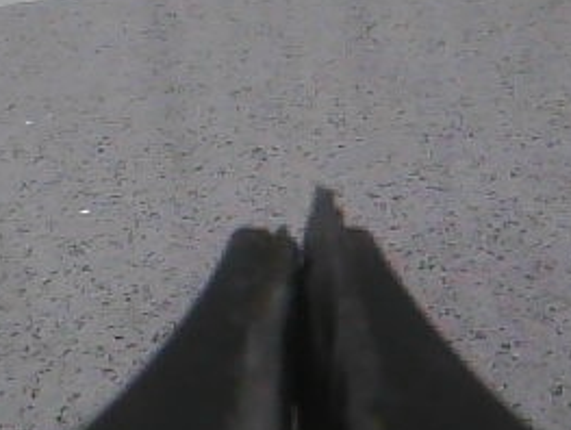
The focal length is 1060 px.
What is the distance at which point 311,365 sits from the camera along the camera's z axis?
0.331 ft

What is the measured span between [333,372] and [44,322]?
1.085 feet

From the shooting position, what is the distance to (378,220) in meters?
0.430

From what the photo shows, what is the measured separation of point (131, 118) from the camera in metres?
0.539

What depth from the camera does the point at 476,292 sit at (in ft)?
1.259

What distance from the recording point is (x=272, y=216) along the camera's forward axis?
0.445 m

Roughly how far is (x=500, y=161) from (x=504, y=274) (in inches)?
3.08

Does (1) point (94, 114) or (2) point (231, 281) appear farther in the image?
(1) point (94, 114)

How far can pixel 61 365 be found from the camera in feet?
1.262

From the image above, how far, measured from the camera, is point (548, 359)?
351 mm

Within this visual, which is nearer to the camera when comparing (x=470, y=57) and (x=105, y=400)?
(x=105, y=400)

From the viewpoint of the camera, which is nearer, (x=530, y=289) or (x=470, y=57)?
(x=530, y=289)

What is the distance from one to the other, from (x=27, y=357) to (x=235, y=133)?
0.163m

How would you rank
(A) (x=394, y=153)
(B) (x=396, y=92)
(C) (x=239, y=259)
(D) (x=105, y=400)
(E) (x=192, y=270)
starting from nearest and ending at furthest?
1. (C) (x=239, y=259)
2. (D) (x=105, y=400)
3. (E) (x=192, y=270)
4. (A) (x=394, y=153)
5. (B) (x=396, y=92)

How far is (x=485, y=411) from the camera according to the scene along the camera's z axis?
3.14 inches

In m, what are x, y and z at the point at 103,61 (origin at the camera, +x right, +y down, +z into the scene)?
(-0.105, -0.087, 0.605)

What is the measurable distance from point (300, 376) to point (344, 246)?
1.3 centimetres

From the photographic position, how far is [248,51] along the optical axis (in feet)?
1.935

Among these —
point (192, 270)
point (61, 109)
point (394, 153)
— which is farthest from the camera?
point (61, 109)

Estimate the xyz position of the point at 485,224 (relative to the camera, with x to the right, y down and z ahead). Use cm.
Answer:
(7.8, 0.4, 41.8)

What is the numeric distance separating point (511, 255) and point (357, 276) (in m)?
0.308

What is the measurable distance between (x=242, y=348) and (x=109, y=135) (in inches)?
17.62

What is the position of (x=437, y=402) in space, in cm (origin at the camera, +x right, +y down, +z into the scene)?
(1.1, 1.4, 8.0)
